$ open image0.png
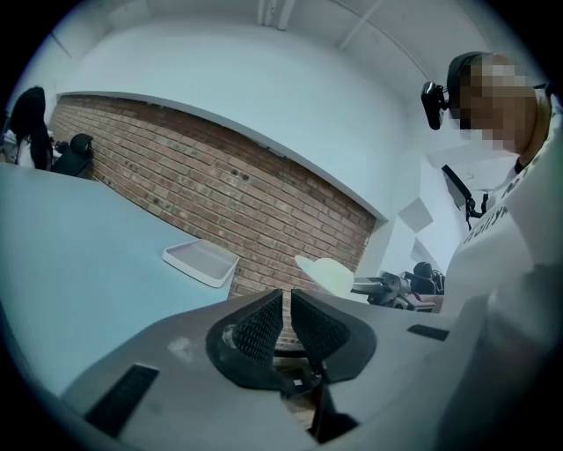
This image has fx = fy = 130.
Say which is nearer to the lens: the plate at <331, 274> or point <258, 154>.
The plate at <331, 274>.
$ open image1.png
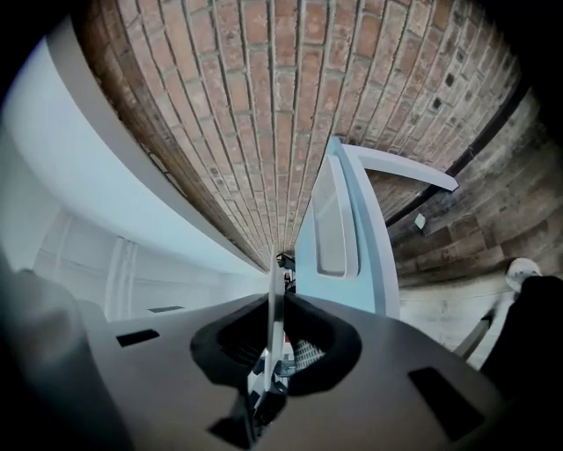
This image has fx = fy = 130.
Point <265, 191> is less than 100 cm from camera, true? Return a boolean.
True
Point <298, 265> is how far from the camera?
111.2 cm.
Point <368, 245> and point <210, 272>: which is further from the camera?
Point <210, 272>.
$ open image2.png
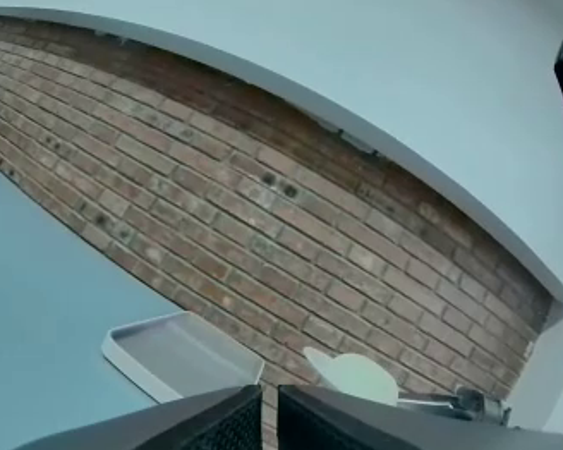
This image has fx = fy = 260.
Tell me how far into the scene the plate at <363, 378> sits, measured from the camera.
24.2 cm.
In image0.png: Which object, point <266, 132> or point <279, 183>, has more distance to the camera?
Point <279, 183>.
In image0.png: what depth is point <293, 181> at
83.3 cm.
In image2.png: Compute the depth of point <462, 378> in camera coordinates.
67.7 cm.
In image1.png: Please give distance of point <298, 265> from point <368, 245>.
93.3 cm.
